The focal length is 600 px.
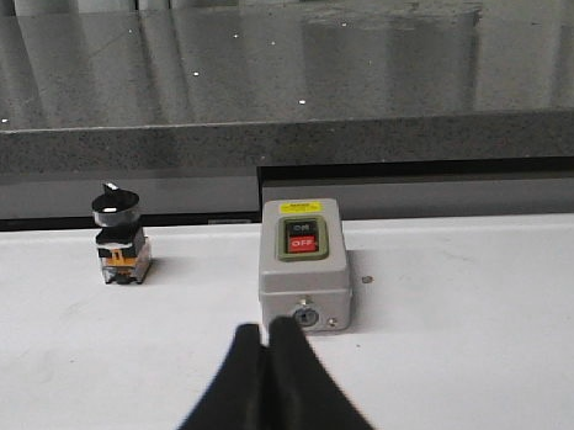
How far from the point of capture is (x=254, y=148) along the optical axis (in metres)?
0.479

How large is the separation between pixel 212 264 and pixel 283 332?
367mm

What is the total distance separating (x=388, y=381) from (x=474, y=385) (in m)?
0.046

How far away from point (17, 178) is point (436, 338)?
0.379 m

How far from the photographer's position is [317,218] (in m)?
0.415

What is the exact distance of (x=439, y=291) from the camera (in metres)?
0.416

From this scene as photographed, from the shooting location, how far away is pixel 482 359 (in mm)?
353

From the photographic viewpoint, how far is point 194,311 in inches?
16.38

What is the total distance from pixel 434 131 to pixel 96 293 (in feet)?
0.920

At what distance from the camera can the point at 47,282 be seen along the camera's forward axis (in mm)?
462

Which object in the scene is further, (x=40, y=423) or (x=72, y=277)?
(x=72, y=277)

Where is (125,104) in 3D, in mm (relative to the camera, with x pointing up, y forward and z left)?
(100, 538, 146)

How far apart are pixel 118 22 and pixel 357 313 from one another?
2.374 feet

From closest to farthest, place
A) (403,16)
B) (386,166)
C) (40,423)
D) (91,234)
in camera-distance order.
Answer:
(40,423)
(386,166)
(91,234)
(403,16)

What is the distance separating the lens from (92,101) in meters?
0.554

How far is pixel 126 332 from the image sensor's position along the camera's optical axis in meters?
0.400

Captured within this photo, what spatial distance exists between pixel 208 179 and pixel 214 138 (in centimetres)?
4.2

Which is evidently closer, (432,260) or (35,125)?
(432,260)

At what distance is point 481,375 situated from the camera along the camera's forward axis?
342 millimetres

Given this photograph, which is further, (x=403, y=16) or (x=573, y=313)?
(x=403, y=16)

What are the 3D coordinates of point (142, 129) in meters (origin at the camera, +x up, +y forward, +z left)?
(0.068, 0.479, 0.116)

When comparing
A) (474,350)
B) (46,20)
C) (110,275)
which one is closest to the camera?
(474,350)

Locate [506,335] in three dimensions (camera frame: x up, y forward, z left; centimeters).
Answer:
(-7.3, 37.1, -13.2)
